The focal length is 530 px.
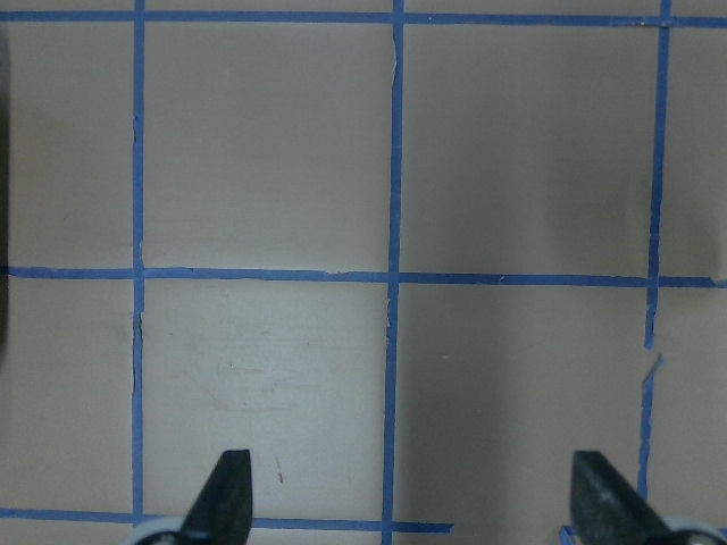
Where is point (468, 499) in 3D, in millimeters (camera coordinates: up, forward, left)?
(-214, 503, -97)

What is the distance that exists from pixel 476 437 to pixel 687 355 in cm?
21.3

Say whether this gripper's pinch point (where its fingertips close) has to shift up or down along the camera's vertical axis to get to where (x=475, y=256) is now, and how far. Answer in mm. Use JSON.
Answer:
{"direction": "up", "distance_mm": 75}

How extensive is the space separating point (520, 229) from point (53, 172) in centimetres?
44.2

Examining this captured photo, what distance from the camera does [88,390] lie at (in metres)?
0.504

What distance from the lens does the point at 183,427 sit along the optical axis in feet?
1.654

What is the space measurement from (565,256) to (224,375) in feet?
1.116

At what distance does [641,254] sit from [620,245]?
21mm

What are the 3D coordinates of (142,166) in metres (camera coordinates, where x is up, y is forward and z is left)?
(0.102, 0.494, 0.210)

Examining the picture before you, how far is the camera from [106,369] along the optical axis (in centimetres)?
50.3

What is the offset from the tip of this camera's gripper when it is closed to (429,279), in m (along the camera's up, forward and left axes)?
(0.053, 0.335, -0.047)

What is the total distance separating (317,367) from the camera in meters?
0.500

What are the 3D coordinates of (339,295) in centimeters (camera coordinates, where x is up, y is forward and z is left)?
(-2.0, 49.7, 2.6)

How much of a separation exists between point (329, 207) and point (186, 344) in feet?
0.619

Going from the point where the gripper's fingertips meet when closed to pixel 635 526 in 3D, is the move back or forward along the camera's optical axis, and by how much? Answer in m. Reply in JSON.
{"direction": "back", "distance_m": 0.050}

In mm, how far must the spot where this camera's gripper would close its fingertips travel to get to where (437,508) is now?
385

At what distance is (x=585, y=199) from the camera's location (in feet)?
1.605

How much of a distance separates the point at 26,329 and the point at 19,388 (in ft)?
0.190

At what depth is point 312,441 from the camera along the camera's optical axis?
503 millimetres

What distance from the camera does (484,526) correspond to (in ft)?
1.653

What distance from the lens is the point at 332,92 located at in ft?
1.603

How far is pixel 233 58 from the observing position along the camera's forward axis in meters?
0.489
